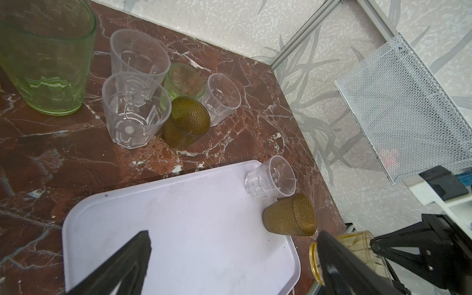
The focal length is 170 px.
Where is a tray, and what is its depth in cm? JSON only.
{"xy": [215, 253], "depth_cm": 29.4}
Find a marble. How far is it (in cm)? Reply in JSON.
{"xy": [63, 162], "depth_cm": 22.3}
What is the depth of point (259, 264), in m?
0.34
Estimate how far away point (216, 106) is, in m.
0.33
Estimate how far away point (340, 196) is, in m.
0.67
